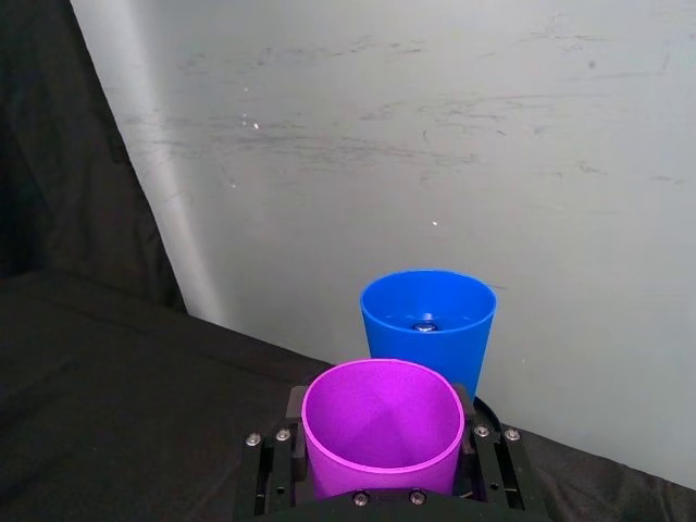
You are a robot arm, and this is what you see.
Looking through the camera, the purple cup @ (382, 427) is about 0.151 m away.
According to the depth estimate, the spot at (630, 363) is 0.568 m from the camera.
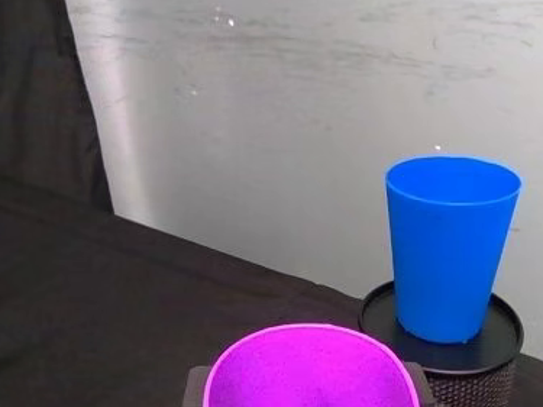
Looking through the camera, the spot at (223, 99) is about 0.874 m away.
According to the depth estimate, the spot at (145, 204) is 1.085 m from the camera.
